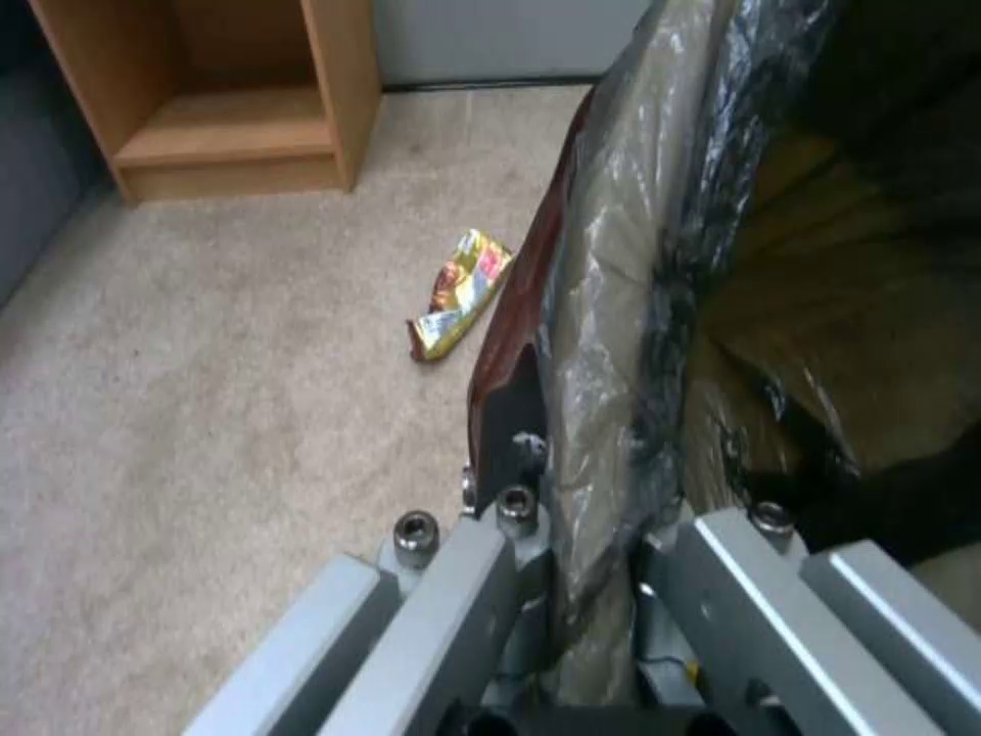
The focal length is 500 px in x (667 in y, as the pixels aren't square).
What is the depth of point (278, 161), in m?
0.828
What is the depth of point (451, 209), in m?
0.803
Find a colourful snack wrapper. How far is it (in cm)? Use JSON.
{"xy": [468, 279], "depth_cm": 66.3}
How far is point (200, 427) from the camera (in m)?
0.572
